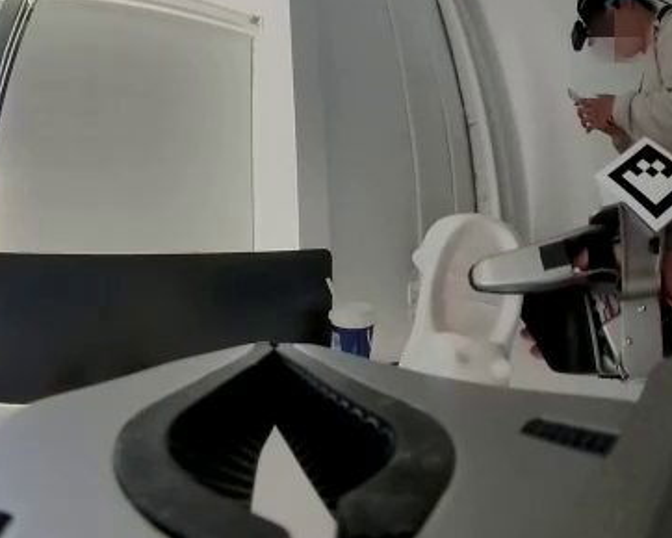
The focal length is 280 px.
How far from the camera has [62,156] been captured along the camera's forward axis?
1.327 feet

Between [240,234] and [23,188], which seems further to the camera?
[240,234]

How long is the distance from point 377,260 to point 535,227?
1.32 metres

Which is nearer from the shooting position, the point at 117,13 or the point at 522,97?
the point at 117,13

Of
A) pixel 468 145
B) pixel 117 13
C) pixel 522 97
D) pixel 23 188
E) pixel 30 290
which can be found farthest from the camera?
pixel 522 97

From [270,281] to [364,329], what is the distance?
190 millimetres

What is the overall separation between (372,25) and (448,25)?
83.9 centimetres

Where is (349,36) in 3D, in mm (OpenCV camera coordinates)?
(81, -759, 739)

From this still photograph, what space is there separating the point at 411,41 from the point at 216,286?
4.221 ft

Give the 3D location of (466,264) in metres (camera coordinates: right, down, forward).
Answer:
(0.110, -0.002, 0.235)

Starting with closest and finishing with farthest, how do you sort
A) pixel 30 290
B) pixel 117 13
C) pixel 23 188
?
pixel 30 290
pixel 23 188
pixel 117 13

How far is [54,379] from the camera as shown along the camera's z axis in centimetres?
28.1

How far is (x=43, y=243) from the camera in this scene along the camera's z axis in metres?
0.41

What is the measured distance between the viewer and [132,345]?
0.35 meters

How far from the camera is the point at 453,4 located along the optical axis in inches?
46.83

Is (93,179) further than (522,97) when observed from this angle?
No

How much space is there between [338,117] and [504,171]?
1.16 m

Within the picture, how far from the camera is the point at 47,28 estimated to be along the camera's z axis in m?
0.29

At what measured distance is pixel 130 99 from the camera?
486mm

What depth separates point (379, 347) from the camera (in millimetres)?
728

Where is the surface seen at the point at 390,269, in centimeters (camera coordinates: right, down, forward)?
(17.0, 0.5, 88.8)

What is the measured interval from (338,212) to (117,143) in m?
0.59

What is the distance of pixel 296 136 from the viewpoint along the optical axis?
59.7cm
